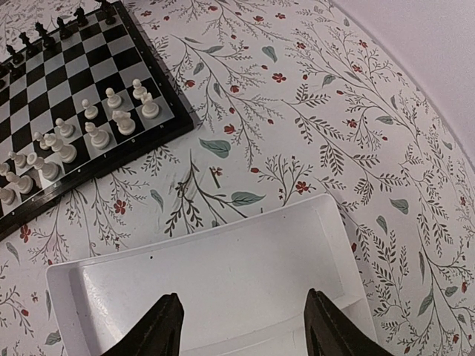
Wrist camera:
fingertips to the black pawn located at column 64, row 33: 16.1 inches
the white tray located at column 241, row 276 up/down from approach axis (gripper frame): down by 3.4 inches
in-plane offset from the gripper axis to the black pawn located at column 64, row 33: left by 10.1 inches, up by 6.4 inches
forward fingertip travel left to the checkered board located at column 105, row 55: 9.6 inches
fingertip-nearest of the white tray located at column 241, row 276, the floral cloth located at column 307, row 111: the white tray
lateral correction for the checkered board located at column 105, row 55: left
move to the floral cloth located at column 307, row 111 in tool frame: right by 3.2 inches, up by 1.4 inches, forward by 8.9 inches
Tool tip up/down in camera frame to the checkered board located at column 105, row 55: up
